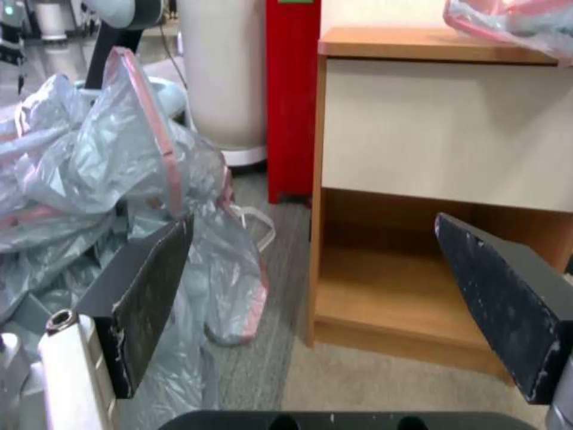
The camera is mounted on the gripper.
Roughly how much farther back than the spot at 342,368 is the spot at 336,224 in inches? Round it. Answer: 9 inches
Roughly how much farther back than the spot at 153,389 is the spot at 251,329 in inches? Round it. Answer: 7 inches
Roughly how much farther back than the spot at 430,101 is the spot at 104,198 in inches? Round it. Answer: 7 inches
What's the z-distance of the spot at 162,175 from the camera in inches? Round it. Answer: 24 inches
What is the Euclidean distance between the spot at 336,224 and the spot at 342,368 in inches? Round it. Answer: 12 inches
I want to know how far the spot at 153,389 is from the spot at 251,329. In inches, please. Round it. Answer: 8 inches
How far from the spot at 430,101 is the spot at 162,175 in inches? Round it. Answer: 20 inches
